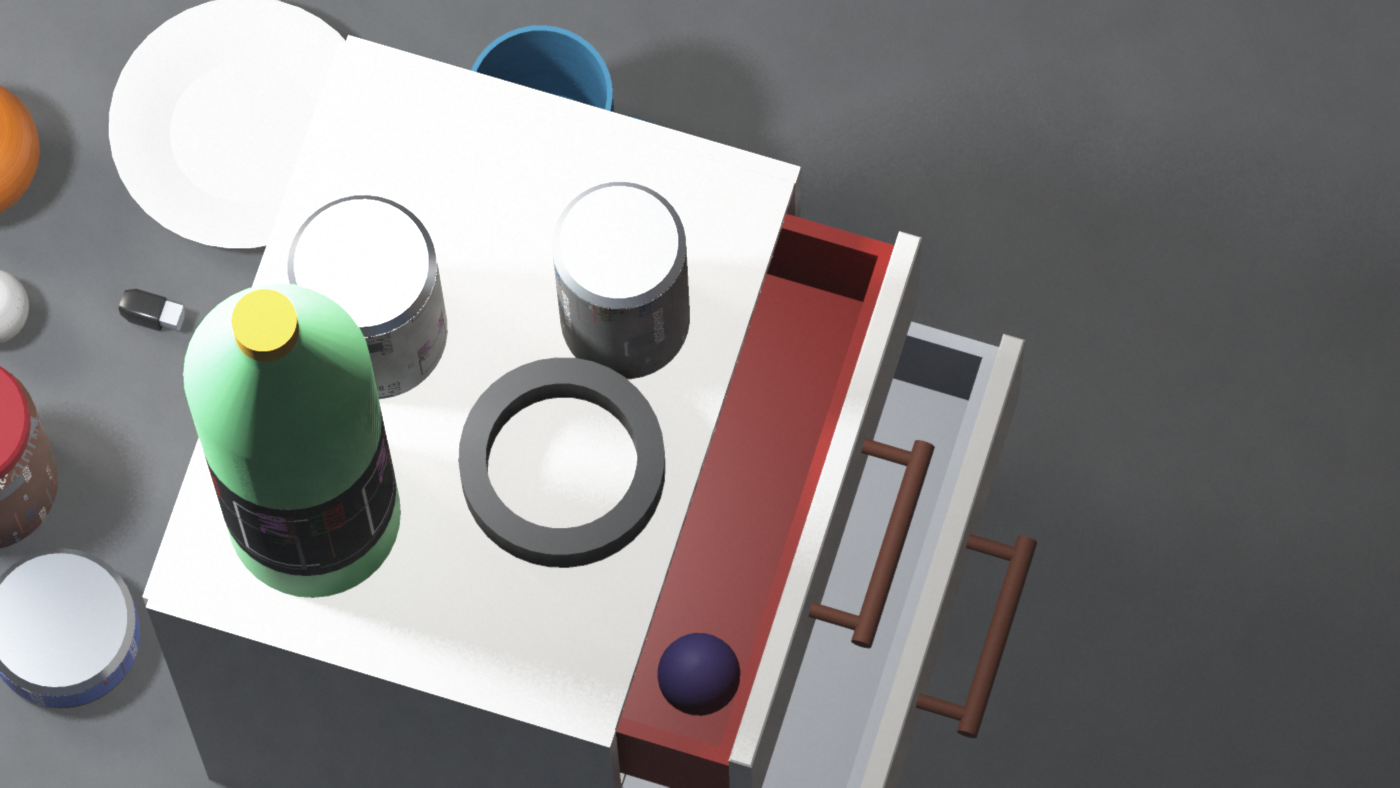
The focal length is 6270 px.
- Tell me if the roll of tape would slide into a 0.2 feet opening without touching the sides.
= no
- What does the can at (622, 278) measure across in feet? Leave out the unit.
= 0.2
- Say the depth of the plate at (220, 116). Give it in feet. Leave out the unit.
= 11.8
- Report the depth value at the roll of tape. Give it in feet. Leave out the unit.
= 10.4
